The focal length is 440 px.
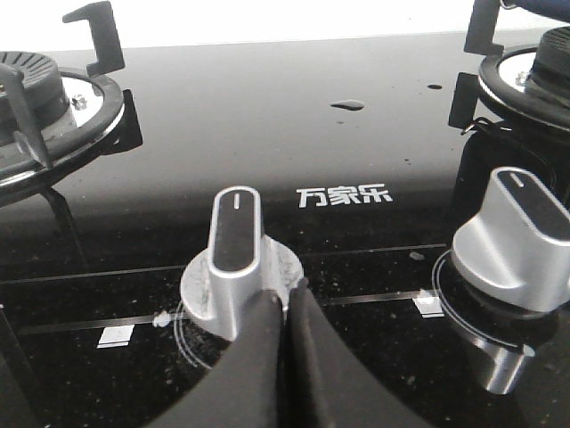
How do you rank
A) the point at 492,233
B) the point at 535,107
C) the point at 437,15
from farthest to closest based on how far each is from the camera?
the point at 437,15, the point at 535,107, the point at 492,233

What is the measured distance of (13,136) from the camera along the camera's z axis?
250 mm

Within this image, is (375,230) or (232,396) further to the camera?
(375,230)

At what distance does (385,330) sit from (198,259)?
70mm

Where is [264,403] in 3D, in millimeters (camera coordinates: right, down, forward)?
(-3, 28, 60)

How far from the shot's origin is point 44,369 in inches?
5.75

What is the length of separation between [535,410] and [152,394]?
11.6cm

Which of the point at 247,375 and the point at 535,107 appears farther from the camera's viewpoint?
the point at 535,107

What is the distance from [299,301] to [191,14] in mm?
488

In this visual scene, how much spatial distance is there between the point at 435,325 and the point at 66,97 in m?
0.273

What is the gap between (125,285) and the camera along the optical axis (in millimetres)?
176

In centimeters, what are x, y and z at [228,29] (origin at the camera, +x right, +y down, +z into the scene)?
(-6.5, -18.9, 50.3)

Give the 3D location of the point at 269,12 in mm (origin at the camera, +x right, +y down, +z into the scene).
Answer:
(-19, -212, 512)

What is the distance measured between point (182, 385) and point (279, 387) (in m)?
0.077

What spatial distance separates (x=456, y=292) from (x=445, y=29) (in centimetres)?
39.7

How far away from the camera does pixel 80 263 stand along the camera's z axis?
187mm

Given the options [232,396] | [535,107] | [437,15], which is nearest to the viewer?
[232,396]

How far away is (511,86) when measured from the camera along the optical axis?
1.025 ft

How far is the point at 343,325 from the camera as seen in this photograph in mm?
158

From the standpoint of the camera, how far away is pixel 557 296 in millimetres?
141

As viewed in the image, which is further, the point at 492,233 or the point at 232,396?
the point at 492,233

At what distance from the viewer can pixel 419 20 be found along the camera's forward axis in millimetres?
514

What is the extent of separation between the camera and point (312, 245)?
0.192 m
